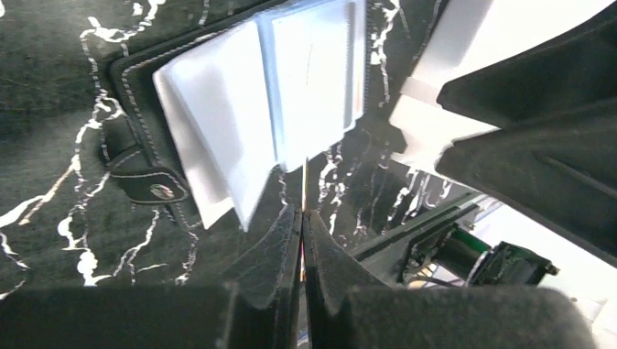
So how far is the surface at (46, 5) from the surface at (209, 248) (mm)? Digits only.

161

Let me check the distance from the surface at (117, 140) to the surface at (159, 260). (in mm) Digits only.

83

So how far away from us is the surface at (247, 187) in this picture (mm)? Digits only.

213

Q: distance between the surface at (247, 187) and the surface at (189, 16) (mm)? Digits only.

89

